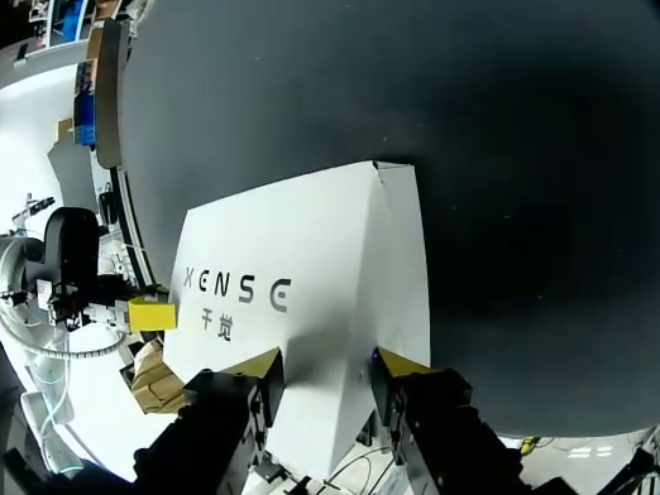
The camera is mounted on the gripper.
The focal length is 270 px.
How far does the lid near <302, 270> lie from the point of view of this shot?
11.7 cm
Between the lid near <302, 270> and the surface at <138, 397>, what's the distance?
242.7 cm
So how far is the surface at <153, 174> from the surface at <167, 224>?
10.2 cm
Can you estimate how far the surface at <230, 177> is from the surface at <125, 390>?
342.8 cm
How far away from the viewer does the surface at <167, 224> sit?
40.6 cm
